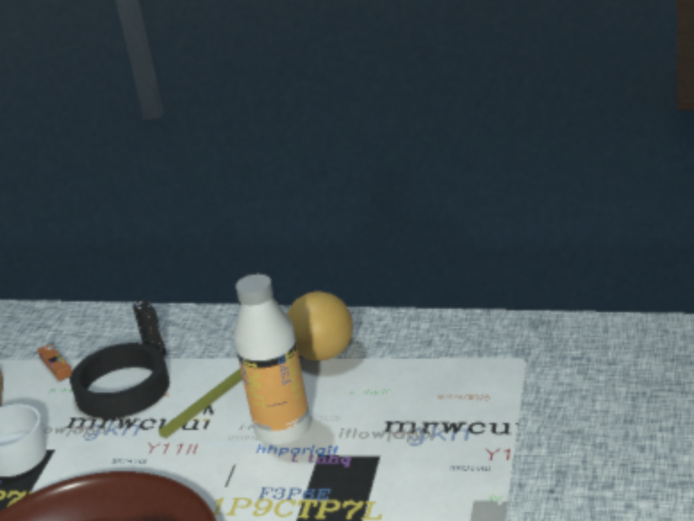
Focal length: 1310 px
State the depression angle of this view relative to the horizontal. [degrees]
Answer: ~29 deg.
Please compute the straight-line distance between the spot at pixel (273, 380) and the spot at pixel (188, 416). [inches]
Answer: ~4.9 inches.
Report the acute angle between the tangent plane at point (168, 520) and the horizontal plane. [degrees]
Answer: ~21 deg.
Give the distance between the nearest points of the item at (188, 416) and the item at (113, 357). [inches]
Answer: ~1.6 inches.
